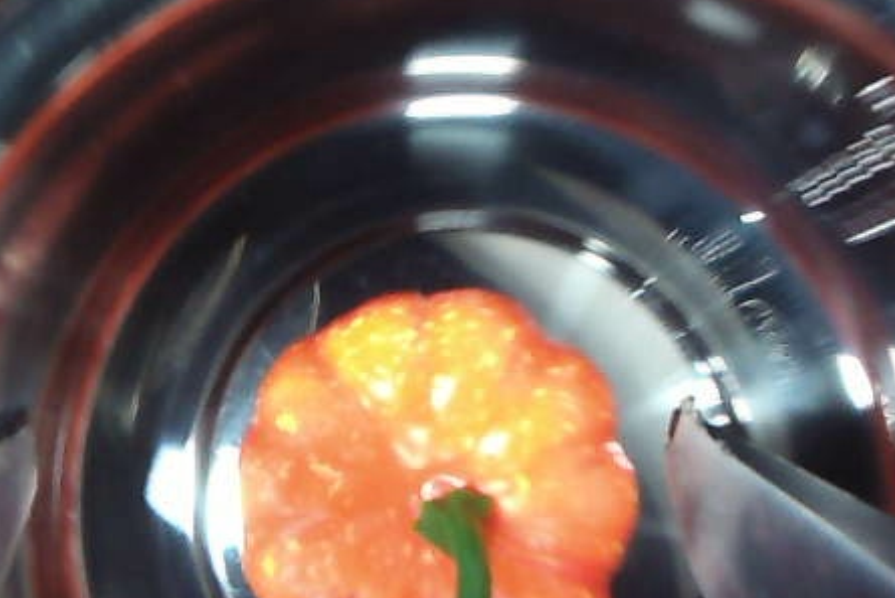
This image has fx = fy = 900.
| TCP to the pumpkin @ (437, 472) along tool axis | 13 millimeters |
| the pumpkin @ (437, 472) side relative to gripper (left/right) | right |
